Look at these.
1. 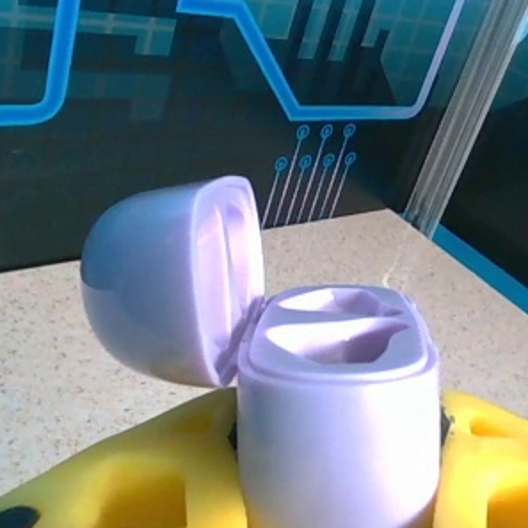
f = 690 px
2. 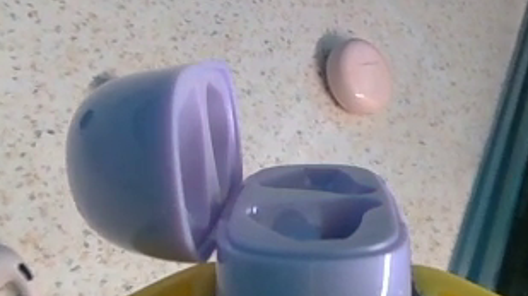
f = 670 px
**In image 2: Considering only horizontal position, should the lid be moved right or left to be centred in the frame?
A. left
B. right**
B

